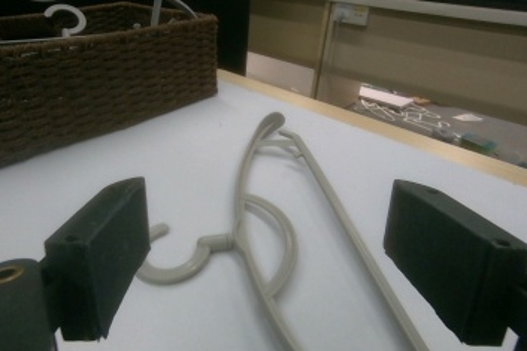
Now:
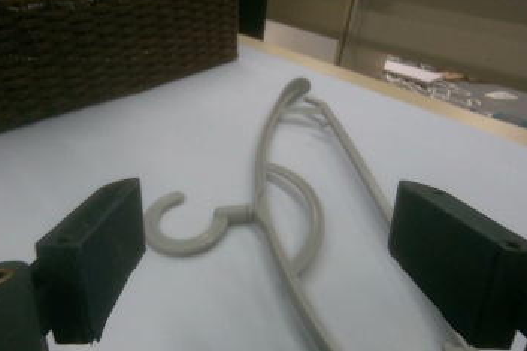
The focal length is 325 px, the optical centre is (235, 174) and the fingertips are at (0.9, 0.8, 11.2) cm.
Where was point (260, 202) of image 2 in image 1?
[239, 231]
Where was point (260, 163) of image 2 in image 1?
[239, 194]
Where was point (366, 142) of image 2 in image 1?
[336, 171]
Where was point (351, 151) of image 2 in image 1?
[322, 181]
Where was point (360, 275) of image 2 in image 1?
[331, 296]
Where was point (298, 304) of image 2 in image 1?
[273, 323]
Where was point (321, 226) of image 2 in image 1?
[295, 251]
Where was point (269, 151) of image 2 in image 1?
[247, 182]
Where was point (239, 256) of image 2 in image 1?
[220, 283]
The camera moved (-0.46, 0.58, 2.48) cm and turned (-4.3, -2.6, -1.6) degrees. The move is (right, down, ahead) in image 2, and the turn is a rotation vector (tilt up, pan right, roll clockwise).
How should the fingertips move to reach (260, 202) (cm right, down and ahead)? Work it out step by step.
Same point in image 1: (239, 231)
Lens distortion: small
Corrected for the turn = (239, 231) rotated by (4.3, 2.6, 1.6) degrees = (252, 206)
Shift in x = 252 - 260 = -8 px, too small to triangulate
Estimated depth: about 25.2 cm
Right of the camera = (x - centre x) * depth / focal length = (260 - 235) * 25.2 / 325 = 1.9 cm
Down from the camera = (y - centre y) * depth / focal length = (202 - 174) * 25.2 / 325 = 2.2 cm
From the fingertips = (right, down, depth) - fingertips = (1.9, 2.2, 25.2) - (0.9, 0.8, 11.2) = (1.0, 1.4, 14.0) cm
If I closed now, would that point be between the fingertips? no
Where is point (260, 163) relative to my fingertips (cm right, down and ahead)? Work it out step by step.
Same point in image 1: (239, 194)
Lens distortion: small
Corrected for the turn = (239, 194) rotated by (4.3, 2.6, 1.6) degrees = (254, 170)
Shift in y = 170 - 163 = 7 px, too small to triangulate
Estimated depth: about 29.3 cm
Right of the camera = (x - centre x) * depth / focal length = (260 - 235) * 29.3 / 325 = 2.3 cm
Down from the camera = (y - centre y) * depth / focal length = (163 - 174) * 29.3 / 325 = -1.0 cm
From the fingertips = (right, down, depth) - fingertips = (2.3, -1.0, 29.3) - (0.9, 0.8, 11.2) = (1.4, -1.8, 18.1) cm
If I closed now, would that point be between the fingertips? no
